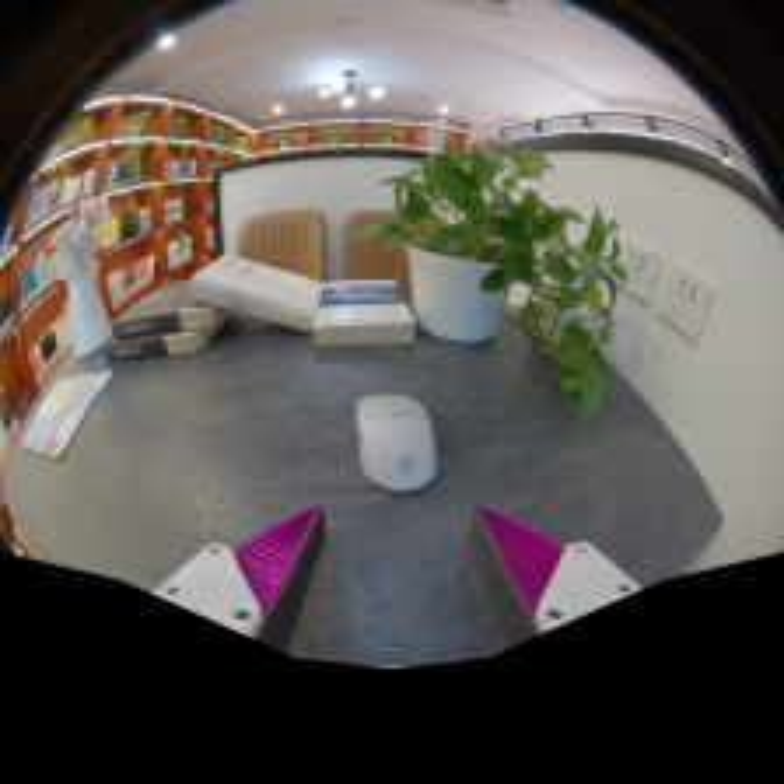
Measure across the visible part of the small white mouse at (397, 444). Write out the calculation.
Real size ≈ 5.4 cm
Edges: (362, 444), (432, 444)
Size in the image = 432 − 362 = 70 px
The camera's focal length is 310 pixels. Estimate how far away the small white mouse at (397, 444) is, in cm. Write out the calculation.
Distance from the camera = focal length × real size ÷ size in the image = 310 × 5.4 ÷ 70 = 23.9 cm
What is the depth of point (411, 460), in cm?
22.7
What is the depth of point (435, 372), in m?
0.374
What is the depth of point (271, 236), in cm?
111.4
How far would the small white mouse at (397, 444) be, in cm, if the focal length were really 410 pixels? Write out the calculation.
Distance from the camera = focal length × real size ÷ size in the image = 410 × 5.4 ÷ 70 = 31.6 cm
